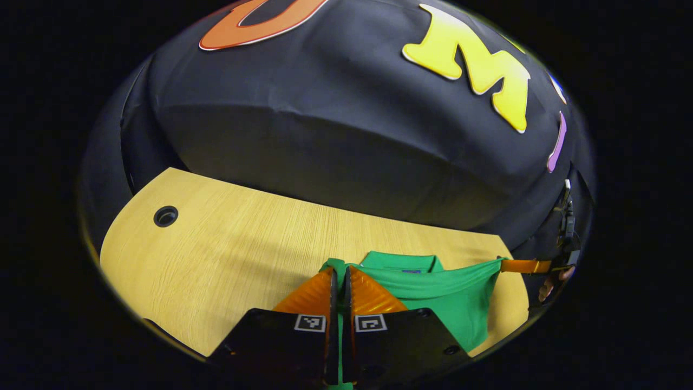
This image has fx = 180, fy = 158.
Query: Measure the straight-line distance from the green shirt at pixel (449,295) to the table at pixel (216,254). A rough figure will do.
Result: Approx. 36 cm.
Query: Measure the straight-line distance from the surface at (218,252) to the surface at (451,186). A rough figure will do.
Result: Approx. 44 cm.
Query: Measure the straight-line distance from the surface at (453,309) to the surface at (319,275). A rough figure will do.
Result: Approx. 25 cm.
